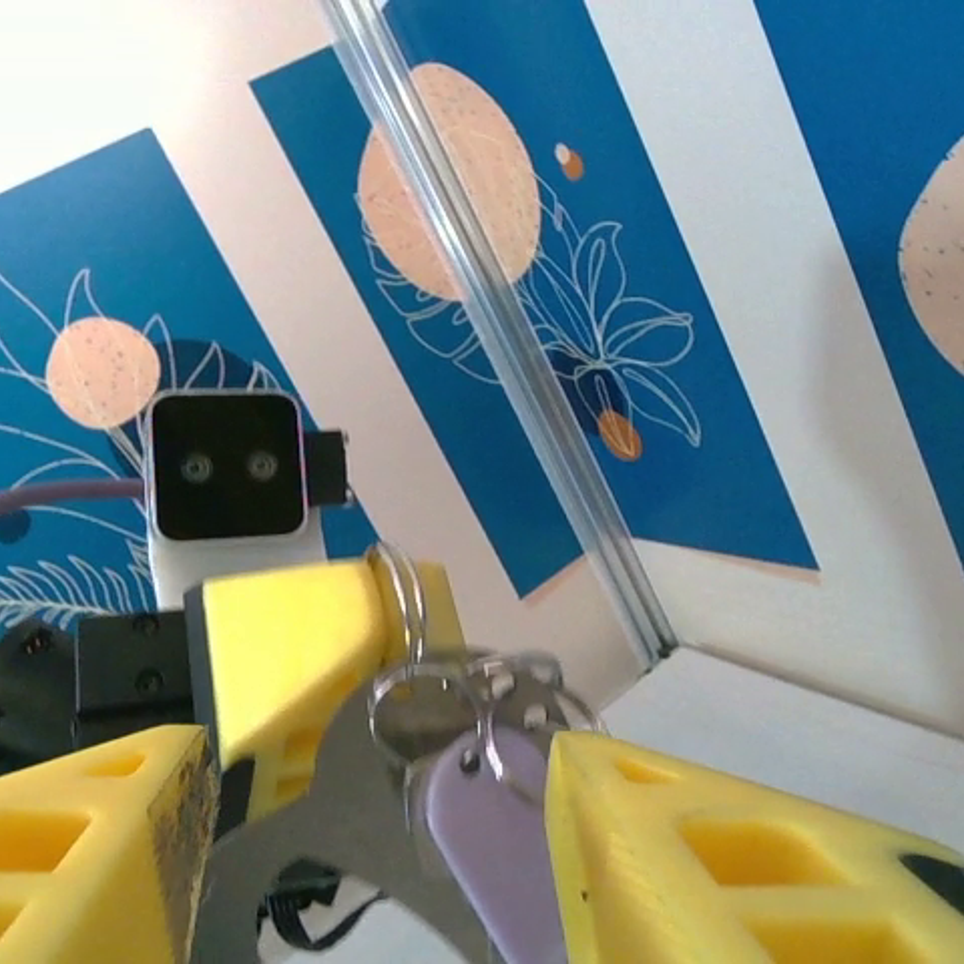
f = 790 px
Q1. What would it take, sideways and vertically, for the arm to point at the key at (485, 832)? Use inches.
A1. About 1 inch right and 1 inch down.

